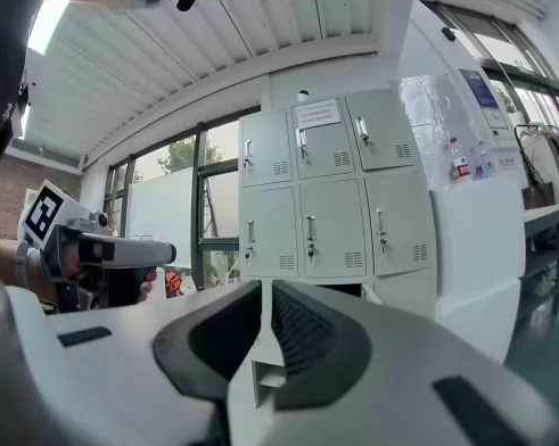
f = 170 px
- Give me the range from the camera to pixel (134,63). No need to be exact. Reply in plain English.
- Around 39 inches.
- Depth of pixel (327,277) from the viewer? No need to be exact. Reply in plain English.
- The camera is 29 inches from pixel (327,277).
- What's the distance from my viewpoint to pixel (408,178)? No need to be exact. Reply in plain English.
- I'd say 26 inches.
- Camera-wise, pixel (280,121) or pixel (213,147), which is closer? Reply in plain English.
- Pixel (280,121) is the nearer one.
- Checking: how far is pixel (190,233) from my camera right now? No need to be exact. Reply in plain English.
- It's about 72 inches away.
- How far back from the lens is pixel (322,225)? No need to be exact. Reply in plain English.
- Roughly 30 inches.
